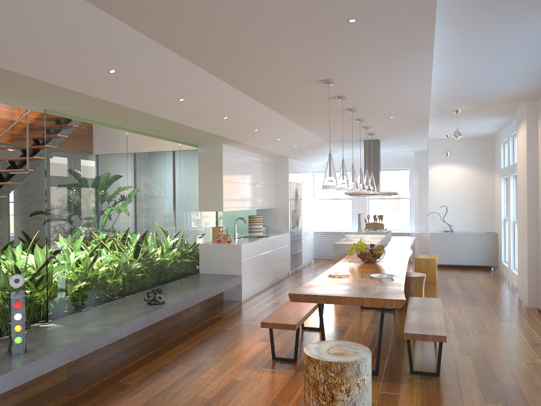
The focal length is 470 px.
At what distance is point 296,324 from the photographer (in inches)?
157

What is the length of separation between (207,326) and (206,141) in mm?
2544

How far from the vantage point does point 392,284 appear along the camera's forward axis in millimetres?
4025

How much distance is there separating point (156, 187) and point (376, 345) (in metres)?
3.19

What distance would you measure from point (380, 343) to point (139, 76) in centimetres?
285

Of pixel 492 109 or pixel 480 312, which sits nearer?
pixel 480 312

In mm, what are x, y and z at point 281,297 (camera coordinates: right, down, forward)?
(168, 1399, 6949)

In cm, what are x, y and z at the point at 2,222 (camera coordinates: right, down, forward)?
(-376, 28, 656)

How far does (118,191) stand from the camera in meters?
5.13

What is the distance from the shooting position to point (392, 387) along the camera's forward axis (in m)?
3.57

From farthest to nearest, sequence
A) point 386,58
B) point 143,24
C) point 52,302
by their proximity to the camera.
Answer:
point 52,302 → point 386,58 → point 143,24

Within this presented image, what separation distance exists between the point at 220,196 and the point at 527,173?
4.16 metres

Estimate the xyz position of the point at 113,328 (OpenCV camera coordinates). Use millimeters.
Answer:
(-1331, 1058, 3967)

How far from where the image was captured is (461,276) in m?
8.68

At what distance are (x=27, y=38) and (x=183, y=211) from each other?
398 cm

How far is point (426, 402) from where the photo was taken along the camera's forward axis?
3308 millimetres

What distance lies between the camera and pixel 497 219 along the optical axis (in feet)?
31.2

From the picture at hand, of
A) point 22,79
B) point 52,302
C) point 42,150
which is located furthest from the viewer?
point 42,150

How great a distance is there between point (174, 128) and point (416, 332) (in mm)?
3359

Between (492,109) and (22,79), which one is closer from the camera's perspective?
(22,79)

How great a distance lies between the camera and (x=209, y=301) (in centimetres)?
637

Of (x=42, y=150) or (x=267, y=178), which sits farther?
(x=267, y=178)

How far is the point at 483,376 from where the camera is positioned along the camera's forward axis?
379cm
